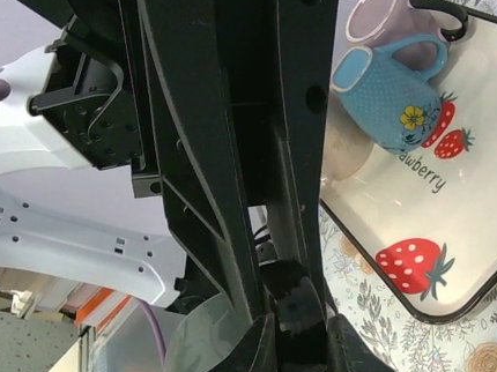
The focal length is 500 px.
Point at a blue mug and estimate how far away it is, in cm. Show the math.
Pixel: (387, 95)
Endpoints: (388, 44), (388, 150)
Apparent span = 150 - 44 = 106 px
Real span: about 10.6 cm
Distance = focal length * real span / apparent span = 500 * 10.6 / 106 = 50.0 cm
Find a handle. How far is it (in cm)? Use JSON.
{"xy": [428, 2], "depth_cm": 51.1}
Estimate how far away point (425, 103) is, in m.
0.509
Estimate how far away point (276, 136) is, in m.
0.169
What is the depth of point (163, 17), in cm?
14.4
